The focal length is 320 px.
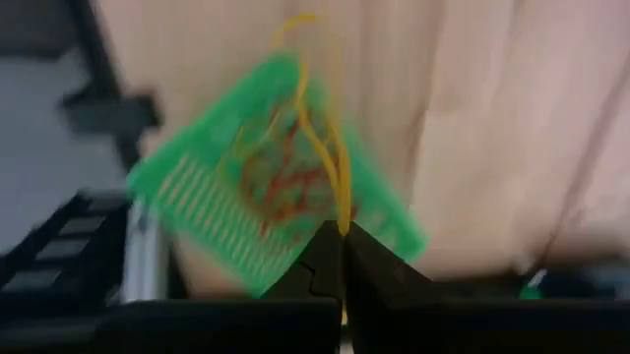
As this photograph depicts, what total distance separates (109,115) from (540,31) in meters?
0.271

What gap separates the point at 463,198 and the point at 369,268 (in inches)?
8.07

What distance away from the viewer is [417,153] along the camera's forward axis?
8.98 inches

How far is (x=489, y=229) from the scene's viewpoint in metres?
0.266

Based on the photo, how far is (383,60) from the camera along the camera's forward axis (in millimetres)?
196

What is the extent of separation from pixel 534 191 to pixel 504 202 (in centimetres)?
2.4

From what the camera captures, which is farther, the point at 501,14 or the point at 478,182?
the point at 478,182

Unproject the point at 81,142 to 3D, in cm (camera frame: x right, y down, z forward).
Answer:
(-14.7, -2.3, 20.0)

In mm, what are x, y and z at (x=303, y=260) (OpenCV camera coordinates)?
(-2, 19, 75)

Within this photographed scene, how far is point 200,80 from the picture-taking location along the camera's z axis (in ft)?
0.634

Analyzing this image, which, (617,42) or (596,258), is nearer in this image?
(617,42)

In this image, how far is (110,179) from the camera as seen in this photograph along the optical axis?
0.703 feet

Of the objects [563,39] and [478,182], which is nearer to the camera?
[563,39]

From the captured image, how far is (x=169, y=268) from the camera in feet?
0.689

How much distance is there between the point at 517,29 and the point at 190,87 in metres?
0.204

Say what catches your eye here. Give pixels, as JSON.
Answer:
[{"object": "yellow rubber band", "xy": [320, 147]}]

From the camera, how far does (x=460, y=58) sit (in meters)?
0.200

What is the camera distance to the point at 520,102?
21.6cm
